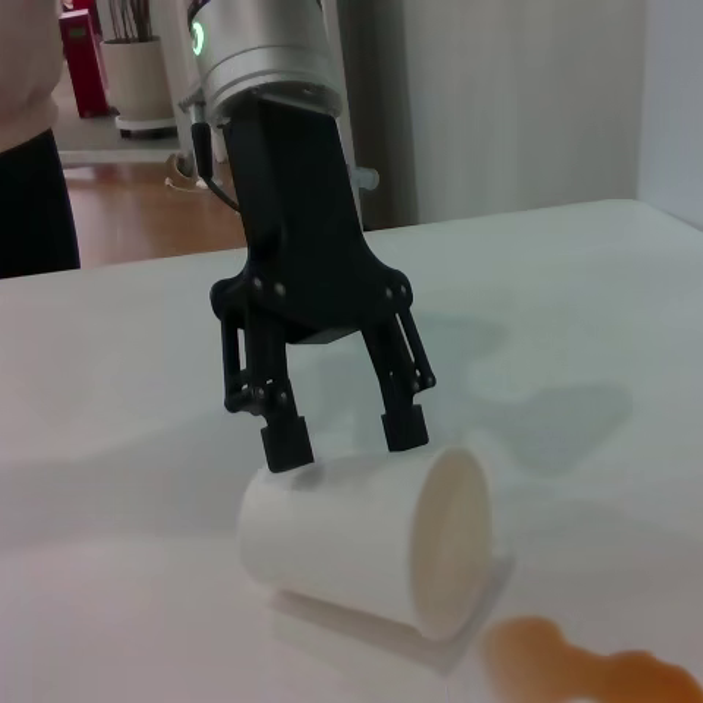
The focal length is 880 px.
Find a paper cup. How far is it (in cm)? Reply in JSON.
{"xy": [378, 535], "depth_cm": 30.6}
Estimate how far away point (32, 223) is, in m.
0.993
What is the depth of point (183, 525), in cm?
40.4
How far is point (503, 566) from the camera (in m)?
0.376
